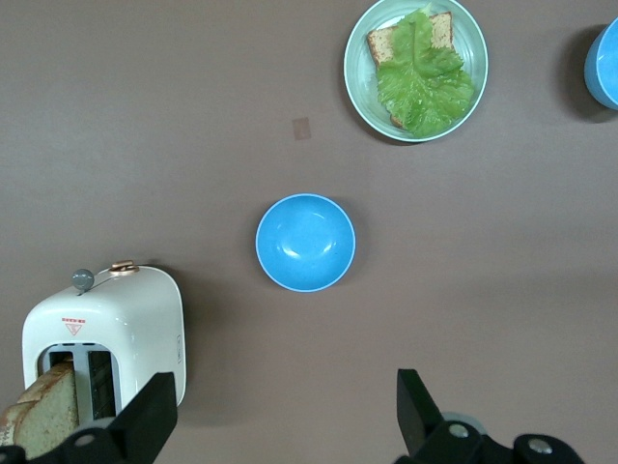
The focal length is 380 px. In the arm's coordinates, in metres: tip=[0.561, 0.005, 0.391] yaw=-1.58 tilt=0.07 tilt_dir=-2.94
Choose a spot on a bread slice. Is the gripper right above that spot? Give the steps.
Bread slice: pixel (43, 417)
Spot straight below the gripper: (301, 238)
Offset right in the picture ≈ -0.266 m
Offset up in the picture ≈ -0.148 m
Picture right, in the arm's axes = (cos(yaw), sin(yaw)) = (cos(-1.58), sin(-1.58)) = (-0.009, -1.000)
Picture up, in the arm's axes = (-sin(yaw), cos(yaw)) = (1.000, -0.009)
Move = offset right × picture right + offset up × picture up = -0.266 × (-0.009, -1.000) + (-0.148) × (1.000, -0.009) = (-0.146, 0.267) m
New position = tip + move = (0.561, 0.005) + (-0.146, 0.267) = (0.415, 0.272) m
Distance to move = √((-0.146)² + 0.267²) = 0.304 m
Lined up (within 0.02 m)? 0.304 ≥ 0.02, so no
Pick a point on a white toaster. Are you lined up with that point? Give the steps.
White toaster: pixel (105, 330)
Spot straight below the gripper: (301, 238)
Offset right in the picture ≈ -0.215 m
Offset up in the picture ≈ -0.073 m
Picture right, in the arm's axes = (cos(yaw), sin(yaw)) = (cos(-1.58), sin(-1.58)) = (-0.009, -1.000)
Picture up, in the arm's axes = (-sin(yaw), cos(yaw)) = (1.000, -0.009)
Move = offset right × picture right + offset up × picture up = -0.215 × (-0.009, -1.000) + (-0.073) × (1.000, -0.009) = (-0.071, 0.216) m
New position = tip + move = (0.561, 0.005) + (-0.071, 0.216) = (0.490, 0.221) m
Distance to move = √((-0.071)² + 0.216²) = 0.227 m
Lined up (within 0.02 m)? 0.227 ≥ 0.02, so no
